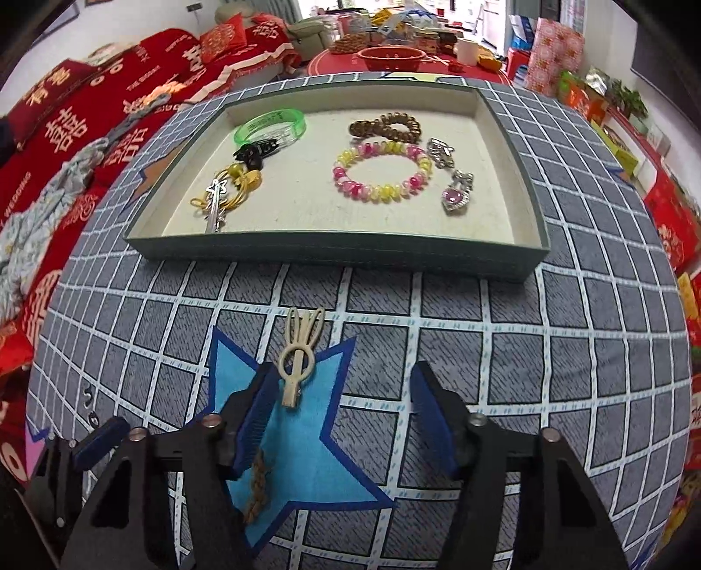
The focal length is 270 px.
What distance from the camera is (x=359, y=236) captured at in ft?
0.41

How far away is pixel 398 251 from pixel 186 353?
141mm

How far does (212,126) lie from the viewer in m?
0.24

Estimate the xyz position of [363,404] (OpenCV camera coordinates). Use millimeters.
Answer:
(10, 51, 123)

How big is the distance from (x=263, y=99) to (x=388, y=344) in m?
0.30

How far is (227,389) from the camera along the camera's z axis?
0.447ft

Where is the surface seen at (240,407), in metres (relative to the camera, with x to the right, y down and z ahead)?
(-0.035, 0.037, 0.083)

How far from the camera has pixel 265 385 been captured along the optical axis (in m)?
0.10

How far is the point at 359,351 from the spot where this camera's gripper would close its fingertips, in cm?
1.4

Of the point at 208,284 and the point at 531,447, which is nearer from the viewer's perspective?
the point at 531,447

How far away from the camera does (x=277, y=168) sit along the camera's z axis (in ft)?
0.67

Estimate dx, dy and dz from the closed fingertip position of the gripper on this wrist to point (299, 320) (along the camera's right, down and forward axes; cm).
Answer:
(-2.5, -2.5, 1.7)

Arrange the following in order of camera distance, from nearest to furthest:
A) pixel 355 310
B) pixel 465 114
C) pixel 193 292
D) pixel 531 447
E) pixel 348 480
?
1. pixel 531 447
2. pixel 348 480
3. pixel 355 310
4. pixel 193 292
5. pixel 465 114

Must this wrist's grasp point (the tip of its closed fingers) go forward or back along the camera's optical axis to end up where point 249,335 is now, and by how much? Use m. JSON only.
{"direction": "forward", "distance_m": 0.019}

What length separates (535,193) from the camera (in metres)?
0.12

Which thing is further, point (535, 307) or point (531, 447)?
point (535, 307)

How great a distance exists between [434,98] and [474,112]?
4.4 cm

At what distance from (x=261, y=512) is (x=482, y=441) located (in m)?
0.12

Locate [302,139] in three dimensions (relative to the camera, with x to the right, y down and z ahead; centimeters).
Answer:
(-3.8, -15.1, 22.0)

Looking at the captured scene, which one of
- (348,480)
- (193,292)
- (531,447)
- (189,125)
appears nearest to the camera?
(531,447)

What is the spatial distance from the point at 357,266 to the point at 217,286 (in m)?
0.09

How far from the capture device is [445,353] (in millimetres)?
128

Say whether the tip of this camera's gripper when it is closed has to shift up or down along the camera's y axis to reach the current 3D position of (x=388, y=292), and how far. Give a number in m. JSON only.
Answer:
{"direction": "up", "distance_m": 0.040}

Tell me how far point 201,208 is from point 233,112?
165 mm

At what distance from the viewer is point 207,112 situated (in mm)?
333

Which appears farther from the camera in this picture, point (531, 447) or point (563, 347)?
point (563, 347)

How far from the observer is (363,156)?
193mm
